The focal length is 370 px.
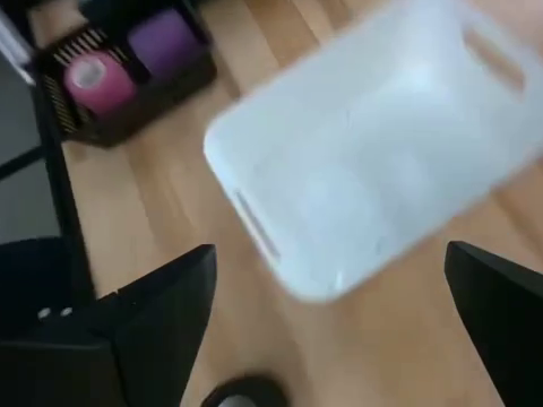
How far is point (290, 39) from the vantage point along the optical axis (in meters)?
0.35

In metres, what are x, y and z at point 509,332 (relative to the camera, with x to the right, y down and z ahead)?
(0.052, 0.028, 0.075)

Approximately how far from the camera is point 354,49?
0.828 ft

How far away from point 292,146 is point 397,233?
0.12 m

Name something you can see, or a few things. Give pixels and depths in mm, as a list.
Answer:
- bin (387, 147): 290 mm

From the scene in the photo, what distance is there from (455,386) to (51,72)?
0.44 m

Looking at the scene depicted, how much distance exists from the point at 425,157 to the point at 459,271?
205 millimetres

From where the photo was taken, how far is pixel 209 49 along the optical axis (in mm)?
316

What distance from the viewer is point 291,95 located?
260mm

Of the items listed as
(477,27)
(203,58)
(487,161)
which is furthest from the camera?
(203,58)

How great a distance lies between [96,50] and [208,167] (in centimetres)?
17.0

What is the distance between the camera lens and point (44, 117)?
0.40m

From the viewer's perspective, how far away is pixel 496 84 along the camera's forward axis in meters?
0.24

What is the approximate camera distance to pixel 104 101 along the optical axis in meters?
0.33

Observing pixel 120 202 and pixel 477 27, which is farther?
pixel 120 202

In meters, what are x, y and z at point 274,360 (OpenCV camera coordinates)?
(0.003, 0.115, 0.270)

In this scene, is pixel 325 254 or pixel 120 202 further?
pixel 120 202

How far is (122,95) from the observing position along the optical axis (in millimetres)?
332
